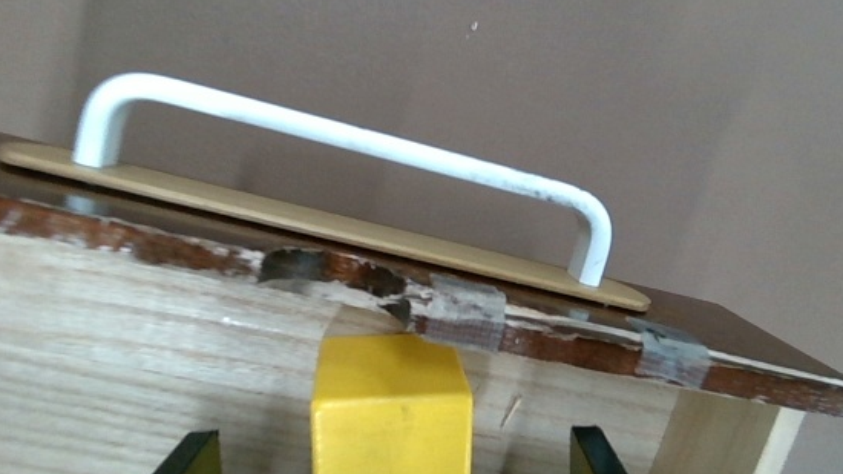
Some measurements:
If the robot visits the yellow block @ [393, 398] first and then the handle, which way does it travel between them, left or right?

Left.

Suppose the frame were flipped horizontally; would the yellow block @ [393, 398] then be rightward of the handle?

No.

